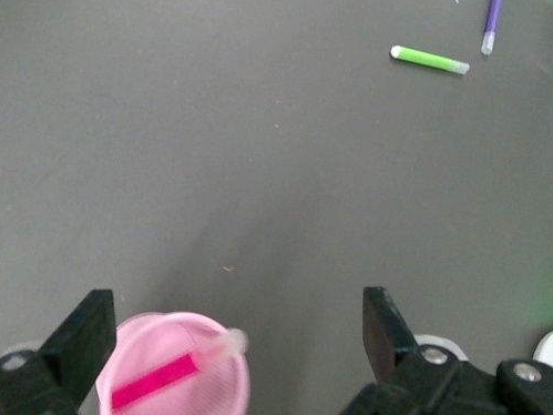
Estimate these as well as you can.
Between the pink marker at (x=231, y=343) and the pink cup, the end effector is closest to the pink marker.
